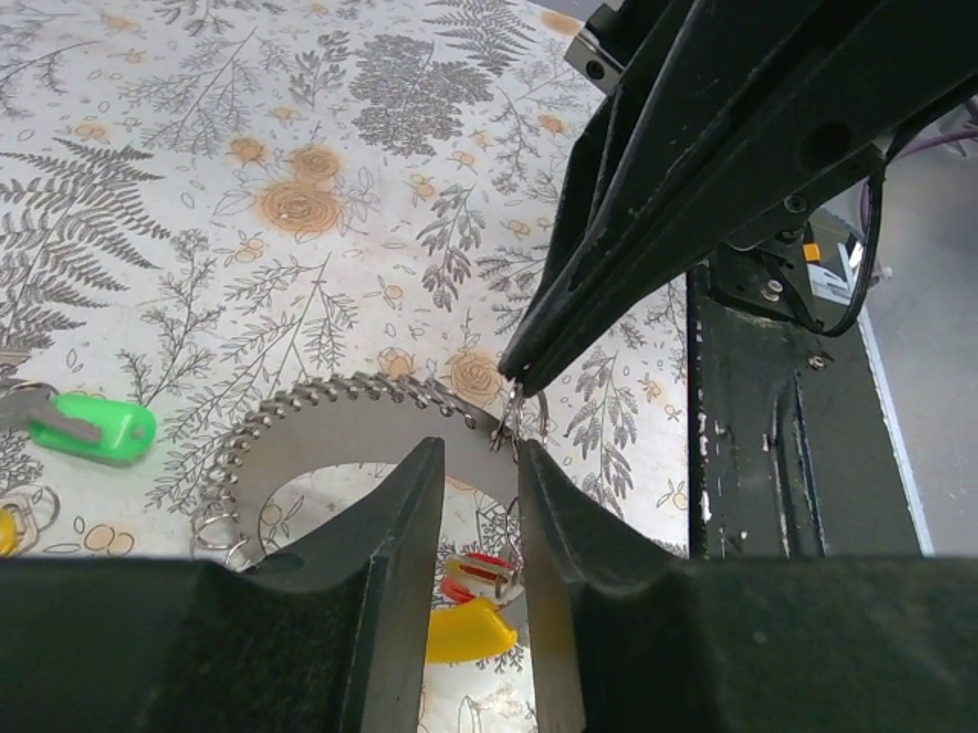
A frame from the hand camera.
To get rid of the green tag near <127, 423> with a single half-width crop, which side should I cut away, left or right?
left
The green tag near <127, 423> would fall on which page of a book spread, left or right, if the image is printed as-is?
left
Should a hand pushing the bare metal key near <25, 405> toward the gripper rest on its right side, camera's view?
no
